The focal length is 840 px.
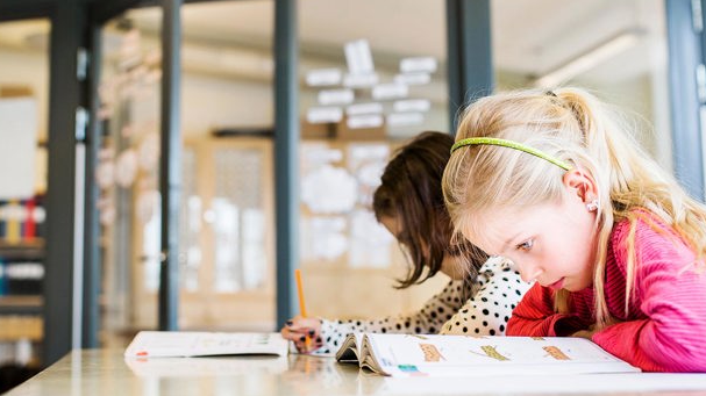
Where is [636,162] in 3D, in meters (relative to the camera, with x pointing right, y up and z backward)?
(0.39, 0.05, -1.13)

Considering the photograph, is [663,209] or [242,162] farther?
[242,162]

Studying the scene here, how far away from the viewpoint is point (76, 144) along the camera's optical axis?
3.29 meters

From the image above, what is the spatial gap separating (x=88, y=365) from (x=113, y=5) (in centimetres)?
229

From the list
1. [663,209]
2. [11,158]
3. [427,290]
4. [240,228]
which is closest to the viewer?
[663,209]

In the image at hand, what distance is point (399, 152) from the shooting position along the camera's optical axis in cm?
163

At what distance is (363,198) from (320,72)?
50 centimetres

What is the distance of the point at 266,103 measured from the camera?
6696 millimetres

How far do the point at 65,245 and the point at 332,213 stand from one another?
1029 mm

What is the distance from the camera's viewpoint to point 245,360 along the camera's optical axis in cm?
113

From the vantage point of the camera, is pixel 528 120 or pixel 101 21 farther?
pixel 101 21

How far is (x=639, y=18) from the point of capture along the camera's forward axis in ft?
9.25

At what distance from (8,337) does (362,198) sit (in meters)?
2.00

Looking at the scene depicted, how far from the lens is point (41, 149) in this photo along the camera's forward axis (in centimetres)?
355

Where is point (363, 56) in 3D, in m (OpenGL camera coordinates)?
(0.04, 0.54, -3.19)

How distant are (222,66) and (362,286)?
320 cm

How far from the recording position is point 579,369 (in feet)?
2.75

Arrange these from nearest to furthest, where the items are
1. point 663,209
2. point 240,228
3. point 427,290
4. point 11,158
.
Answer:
1. point 663,209
2. point 427,290
3. point 11,158
4. point 240,228

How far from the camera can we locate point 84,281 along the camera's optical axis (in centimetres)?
330

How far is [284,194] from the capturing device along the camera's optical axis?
9.95 ft

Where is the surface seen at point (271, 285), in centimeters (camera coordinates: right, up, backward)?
(-63, -67, -654)

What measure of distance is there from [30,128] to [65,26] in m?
0.53

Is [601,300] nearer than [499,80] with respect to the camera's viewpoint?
Yes
